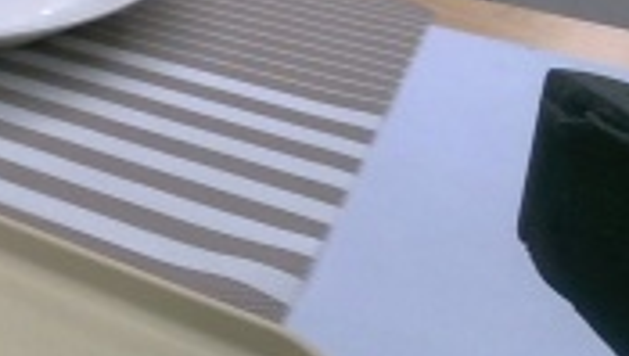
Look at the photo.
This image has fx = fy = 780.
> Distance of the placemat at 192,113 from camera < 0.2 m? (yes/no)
No.
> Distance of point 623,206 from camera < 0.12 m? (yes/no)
Yes.
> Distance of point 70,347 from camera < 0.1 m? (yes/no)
No.
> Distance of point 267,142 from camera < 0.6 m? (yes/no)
Yes.
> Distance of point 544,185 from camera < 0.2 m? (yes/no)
Yes.
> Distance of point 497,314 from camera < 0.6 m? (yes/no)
Yes.
